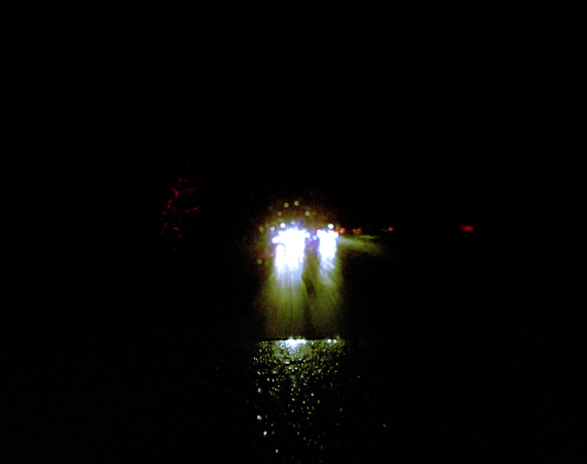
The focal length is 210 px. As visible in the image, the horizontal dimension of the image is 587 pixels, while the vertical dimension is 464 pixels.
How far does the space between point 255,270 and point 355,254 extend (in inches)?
301

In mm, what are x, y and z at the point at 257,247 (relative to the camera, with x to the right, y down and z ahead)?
(-4110, 1458, 22742)

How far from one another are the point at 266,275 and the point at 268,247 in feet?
47.7

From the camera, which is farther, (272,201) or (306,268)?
(272,201)

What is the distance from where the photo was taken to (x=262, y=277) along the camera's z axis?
25.2ft

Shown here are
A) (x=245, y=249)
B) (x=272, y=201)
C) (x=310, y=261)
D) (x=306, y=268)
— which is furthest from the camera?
(x=272, y=201)

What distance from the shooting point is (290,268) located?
30.1 ft

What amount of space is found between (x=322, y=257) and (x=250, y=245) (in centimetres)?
1638

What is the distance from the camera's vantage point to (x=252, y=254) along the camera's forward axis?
15488mm

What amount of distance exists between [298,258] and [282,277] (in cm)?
505

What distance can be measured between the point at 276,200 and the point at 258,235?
1032 centimetres

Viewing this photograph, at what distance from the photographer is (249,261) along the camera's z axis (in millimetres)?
12147

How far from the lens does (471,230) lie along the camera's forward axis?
23.7 metres

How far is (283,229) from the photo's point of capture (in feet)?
94.9

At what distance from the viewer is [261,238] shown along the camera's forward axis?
1699 inches

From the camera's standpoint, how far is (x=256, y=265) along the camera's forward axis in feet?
34.8

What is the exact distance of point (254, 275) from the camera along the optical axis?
318 inches

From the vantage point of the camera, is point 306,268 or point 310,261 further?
point 310,261

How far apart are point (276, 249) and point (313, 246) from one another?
4.25m

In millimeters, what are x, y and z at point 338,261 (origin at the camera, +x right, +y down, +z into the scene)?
(2361, 1444, 11088)

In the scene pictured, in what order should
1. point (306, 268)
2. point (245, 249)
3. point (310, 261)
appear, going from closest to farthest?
point (306, 268) → point (310, 261) → point (245, 249)

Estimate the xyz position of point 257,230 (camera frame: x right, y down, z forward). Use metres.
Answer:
(-8.50, -0.86, 47.12)

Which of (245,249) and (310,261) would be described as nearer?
(310,261)
